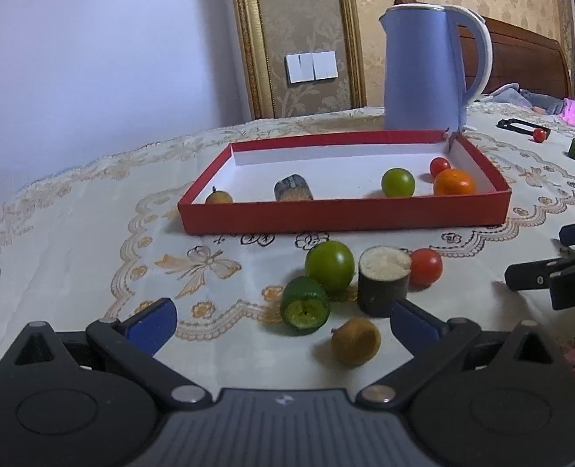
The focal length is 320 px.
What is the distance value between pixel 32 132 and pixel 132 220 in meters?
0.745

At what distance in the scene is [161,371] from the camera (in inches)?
2.70

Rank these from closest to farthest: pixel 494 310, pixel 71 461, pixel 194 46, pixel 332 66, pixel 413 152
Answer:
pixel 71 461, pixel 494 310, pixel 413 152, pixel 194 46, pixel 332 66

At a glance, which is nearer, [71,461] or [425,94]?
[71,461]

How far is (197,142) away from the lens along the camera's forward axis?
0.609 meters

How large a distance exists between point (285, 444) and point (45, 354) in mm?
78

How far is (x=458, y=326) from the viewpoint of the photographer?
8.8 cm

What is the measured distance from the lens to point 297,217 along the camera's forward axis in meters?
0.277

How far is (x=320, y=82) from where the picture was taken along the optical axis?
94.3 cm

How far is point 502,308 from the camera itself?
179 millimetres

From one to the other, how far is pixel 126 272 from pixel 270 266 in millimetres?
132

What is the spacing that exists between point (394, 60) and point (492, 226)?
34.6cm

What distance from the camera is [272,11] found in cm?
78.7

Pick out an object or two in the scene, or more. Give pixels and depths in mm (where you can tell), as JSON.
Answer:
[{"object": "small brown fruit", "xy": [219, 197]}, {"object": "blue kettle", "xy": [428, 69], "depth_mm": 429}, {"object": "cherry tomato", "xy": [440, 166]}, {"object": "green fruit", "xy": [398, 182], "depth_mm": 297}, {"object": "red tray", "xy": [345, 213], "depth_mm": 268}]

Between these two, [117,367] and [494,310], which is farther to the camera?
[494,310]

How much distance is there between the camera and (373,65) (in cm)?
102.6

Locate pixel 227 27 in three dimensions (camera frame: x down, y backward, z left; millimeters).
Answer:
(-626, -833, 183)

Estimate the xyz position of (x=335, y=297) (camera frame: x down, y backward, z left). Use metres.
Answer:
(0.044, -0.217, -0.032)
